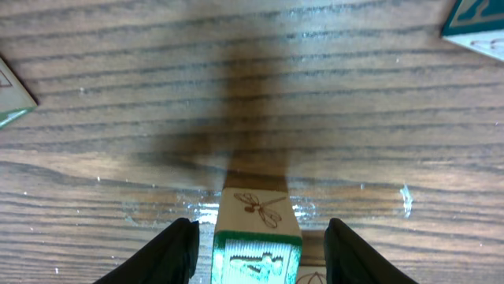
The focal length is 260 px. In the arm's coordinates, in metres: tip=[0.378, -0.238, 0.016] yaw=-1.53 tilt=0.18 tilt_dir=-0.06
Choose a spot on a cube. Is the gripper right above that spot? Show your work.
Cube: at (257, 241)
Spot straight below the gripper: (250, 233)
Error right in the picture ≈ 0.002 m
Error up in the picture ≈ 0.001 m
Picture right, in the arm's axes = (cos(yaw), sin(yaw)) = (cos(-1.53), sin(-1.53)) = (0.041, -0.999)
Picture up, in the arm's axes = (-sin(yaw), cos(yaw)) = (0.999, 0.041)
Move = error right · picture right + error up · picture up = 0.002 · (0.041, -0.999) + 0.001 · (0.999, 0.041) = (0.001, -0.002) m
Goal = tip + move = (0.378, -0.238) + (0.001, -0.002) = (0.379, -0.240) m
Length of the move = √(0.001² + (-0.002)²) = 0.002 m
Lined up (within 0.02 m)? 0.002 < 0.02, so yes
